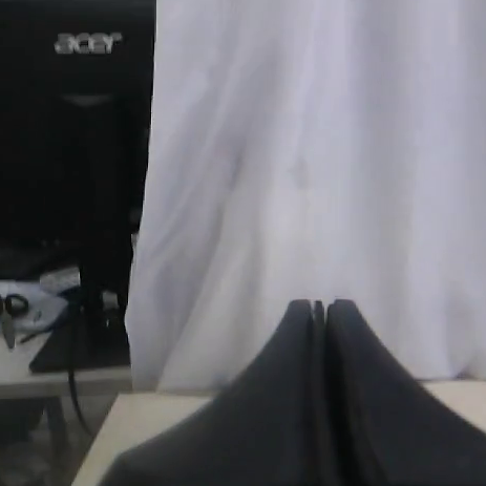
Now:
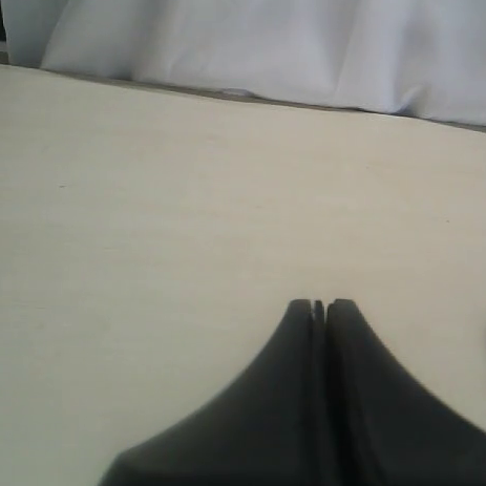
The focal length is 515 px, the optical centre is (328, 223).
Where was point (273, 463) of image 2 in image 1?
on the gripper
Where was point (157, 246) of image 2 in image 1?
out of view
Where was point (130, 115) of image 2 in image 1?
hidden
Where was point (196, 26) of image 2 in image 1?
hidden
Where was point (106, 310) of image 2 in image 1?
out of view
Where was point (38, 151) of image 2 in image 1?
hidden
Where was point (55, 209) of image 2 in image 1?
out of view
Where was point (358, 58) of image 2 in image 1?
[410, 338]
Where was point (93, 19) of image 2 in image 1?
[198, 346]
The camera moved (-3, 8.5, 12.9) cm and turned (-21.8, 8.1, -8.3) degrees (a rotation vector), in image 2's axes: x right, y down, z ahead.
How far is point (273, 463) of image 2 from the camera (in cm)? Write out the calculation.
In image 1: it moves with the camera, so can't triangulate
Estimated depth ~ 5.5 cm
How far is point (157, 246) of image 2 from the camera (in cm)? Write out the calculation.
In image 1: out of view, so can't triangulate
Estimated depth ~ 39.5 cm
